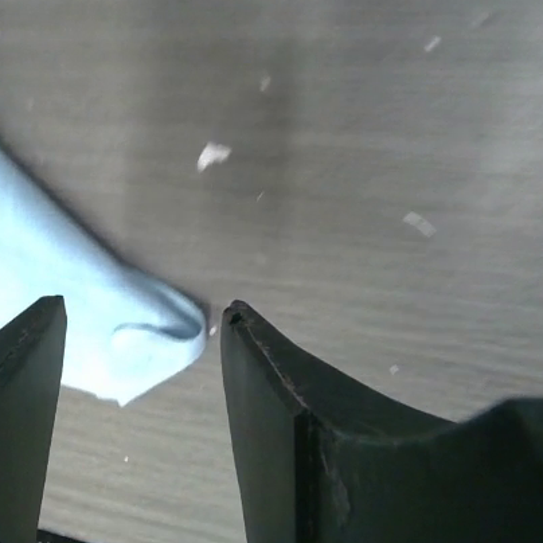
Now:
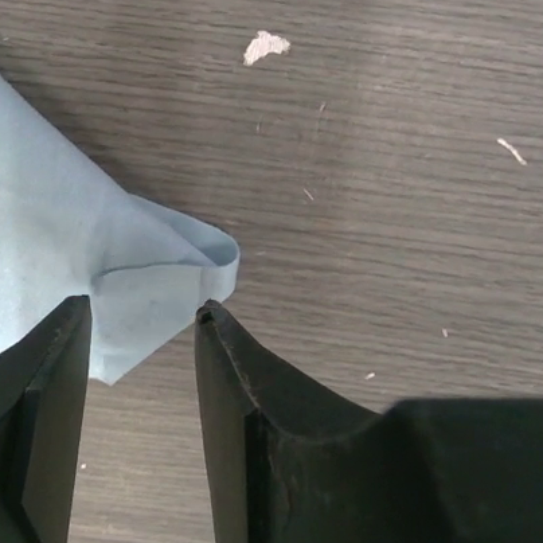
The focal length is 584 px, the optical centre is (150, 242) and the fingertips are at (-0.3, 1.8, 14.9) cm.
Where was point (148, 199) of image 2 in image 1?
[145, 265]
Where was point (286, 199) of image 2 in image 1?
[245, 263]
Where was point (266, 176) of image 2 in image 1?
[228, 247]
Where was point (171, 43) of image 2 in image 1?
[147, 156]
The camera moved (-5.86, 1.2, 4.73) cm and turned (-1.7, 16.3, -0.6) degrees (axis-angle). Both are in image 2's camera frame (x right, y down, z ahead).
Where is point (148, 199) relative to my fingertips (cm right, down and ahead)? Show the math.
In image 1: (145, 265)
Lens distortion: small
Without the rotation = (145, 265) rotated by (1.7, -16.3, 0.6) degrees = (-26, 247)
Parallax in x = -26 - 148 = -174 px
Pixels from centre = -26 - 150 = -176 px
Depth = (focal length * move right - pixels from centre * move ahead) / parallax = (584 * (-5.86) - (-176) * 4.73) / (-174) = (-3422.24 - (-832.48)) / (-174) = -2589.76 / (-174) = 14.9 cm
Right of the camera = (x - centre x) * depth / focal length = (148 - 150) * 14.9 / 584 = -0.1 cm
Down from the camera = (y - centre y) * depth / focal length = (199 - 242) * 14.9 / 584 = -1.1 cm
Offset = (right, down, depth) - fingertips = (-0.1, -1.1, 14.9) - (-0.3, 1.8, 14.9) = (0.2, -2.9, 0.0) cm
Is that point where the fingertips would close? no
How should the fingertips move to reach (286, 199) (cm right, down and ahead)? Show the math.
In image 1: (245, 263)
Lens distortion: small
Without the rotation = (245, 263) rotated by (1.7, -16.3, 0.6) degrees = (78, 246)
Parallax in x = 78 - 286 = -208 px
Pixels from centre = 78 - 150 = -72 px
Depth = (focal length * move right - pixels from centre * move ahead) / parallax = (584 * (-5.86) - (-72) * 4.73) / (-208) = (-3422.24 - (-340.56)) / (-208) = -3081.68 / (-208) = 14.8 cm
Right of the camera = (x - centre x) * depth / focal length = (286 - 150) * 14.8 / 584 = 3.4 cm
Down from the camera = (y - centre y) * depth / focal length = (199 - 242) * 14.8 / 584 = -1.1 cm
Offset = (right, down, depth) - fingertips = (3.4, -1.1, 14.8) - (-0.3, 1.8, 14.9) = (3.7, -2.9, -0.1) cm
Is that point where the fingertips would close? no
